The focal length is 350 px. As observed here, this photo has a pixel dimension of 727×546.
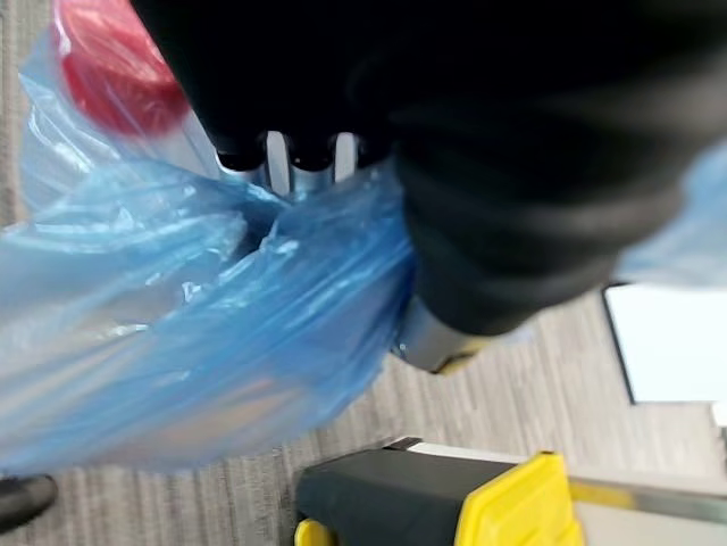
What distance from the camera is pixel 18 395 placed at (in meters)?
0.121

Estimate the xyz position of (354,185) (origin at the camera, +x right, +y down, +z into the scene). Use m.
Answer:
(-0.005, -0.031, 0.101)

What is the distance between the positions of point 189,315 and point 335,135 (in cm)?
6.1

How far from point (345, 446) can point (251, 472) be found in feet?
0.714

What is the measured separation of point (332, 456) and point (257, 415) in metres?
0.735

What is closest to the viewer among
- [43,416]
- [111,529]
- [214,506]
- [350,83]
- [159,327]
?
[350,83]

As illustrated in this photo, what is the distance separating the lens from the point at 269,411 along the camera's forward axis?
11.3 centimetres

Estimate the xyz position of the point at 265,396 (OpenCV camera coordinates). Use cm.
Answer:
(-3.2, 3.1, 10.9)

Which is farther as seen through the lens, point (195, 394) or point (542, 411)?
point (542, 411)

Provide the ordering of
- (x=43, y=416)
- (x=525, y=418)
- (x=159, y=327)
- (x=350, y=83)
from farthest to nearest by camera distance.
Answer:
(x=525, y=418) > (x=43, y=416) > (x=159, y=327) > (x=350, y=83)

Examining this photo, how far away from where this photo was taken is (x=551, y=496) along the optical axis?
552 millimetres

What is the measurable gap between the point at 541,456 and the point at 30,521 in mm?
731

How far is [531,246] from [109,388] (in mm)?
117

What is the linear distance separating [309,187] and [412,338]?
0.057 metres

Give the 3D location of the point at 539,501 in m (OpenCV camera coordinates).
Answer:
(0.247, 0.304, 0.526)

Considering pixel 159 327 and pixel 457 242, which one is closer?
pixel 457 242

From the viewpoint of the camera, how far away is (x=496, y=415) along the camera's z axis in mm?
1206

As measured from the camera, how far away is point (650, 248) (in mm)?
197

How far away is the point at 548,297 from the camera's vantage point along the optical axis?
3.11 inches

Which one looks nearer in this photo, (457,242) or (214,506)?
(457,242)

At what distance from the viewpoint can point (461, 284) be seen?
7.8cm

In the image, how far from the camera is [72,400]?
0.378 feet

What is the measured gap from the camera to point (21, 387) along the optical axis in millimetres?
122
